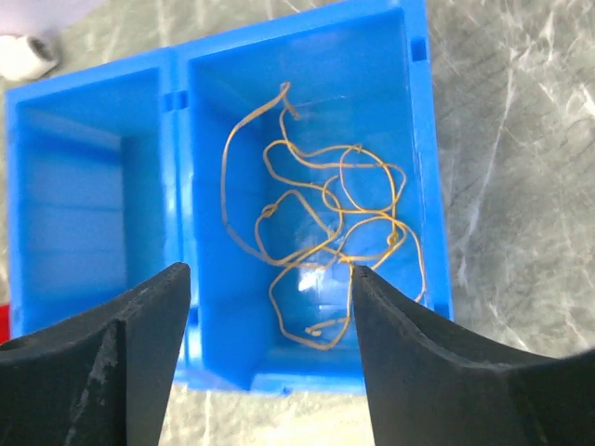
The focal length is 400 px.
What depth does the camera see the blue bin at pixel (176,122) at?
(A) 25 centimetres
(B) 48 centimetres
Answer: (A) 25 centimetres
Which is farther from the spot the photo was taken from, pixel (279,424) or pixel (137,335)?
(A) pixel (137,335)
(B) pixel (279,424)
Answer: (B) pixel (279,424)
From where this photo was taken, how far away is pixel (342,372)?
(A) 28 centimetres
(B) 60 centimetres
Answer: (A) 28 centimetres
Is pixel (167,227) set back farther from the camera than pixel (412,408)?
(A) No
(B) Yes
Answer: (B) Yes
